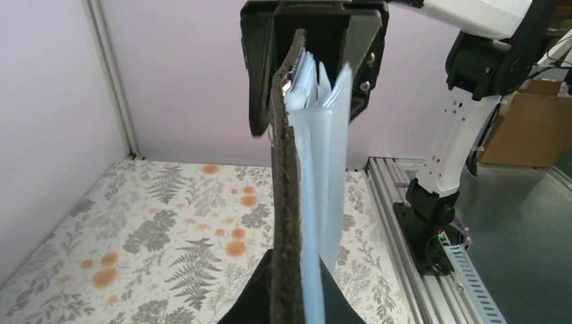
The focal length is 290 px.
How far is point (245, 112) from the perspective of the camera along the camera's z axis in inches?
32.62

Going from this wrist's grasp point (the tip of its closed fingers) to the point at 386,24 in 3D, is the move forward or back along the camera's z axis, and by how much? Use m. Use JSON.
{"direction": "forward", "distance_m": 0.092}

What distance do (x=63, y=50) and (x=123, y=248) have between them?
42.8 cm

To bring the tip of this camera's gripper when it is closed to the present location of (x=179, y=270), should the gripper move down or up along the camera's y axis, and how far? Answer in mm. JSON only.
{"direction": "down", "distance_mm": 171}

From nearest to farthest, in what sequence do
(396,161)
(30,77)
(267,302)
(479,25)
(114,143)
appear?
(267,302), (479,25), (30,77), (114,143), (396,161)

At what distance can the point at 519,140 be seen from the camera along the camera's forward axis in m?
0.854

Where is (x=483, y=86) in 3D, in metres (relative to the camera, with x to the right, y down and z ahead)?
(0.272, -0.103, 0.401)

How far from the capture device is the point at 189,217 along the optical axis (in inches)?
26.05

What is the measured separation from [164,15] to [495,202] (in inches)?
37.67

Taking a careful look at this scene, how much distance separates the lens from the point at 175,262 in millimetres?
559

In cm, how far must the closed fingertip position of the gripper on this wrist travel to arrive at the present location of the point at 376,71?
16.1

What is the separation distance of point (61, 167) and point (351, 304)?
65.3 centimetres

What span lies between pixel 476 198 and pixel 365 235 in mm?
359

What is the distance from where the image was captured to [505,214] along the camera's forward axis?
0.718m

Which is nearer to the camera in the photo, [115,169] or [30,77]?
[30,77]

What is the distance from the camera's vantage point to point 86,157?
70.0 centimetres

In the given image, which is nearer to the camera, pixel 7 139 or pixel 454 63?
pixel 454 63

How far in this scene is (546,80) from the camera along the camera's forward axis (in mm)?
797

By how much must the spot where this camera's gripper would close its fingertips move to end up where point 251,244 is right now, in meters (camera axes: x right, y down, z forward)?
(-0.076, 0.139, 0.511)

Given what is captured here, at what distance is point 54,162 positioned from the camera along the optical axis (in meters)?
0.600

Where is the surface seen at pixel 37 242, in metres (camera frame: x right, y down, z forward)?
(-0.494, 0.161, 0.571)

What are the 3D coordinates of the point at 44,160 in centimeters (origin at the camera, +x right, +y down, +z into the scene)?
(-48.2, 0.0, 57.4)

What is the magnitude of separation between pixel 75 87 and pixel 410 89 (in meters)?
0.819

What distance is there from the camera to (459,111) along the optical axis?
1.468ft

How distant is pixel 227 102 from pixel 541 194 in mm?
903

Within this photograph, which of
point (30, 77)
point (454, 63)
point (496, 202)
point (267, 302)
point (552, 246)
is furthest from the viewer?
point (496, 202)

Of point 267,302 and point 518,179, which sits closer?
point 267,302
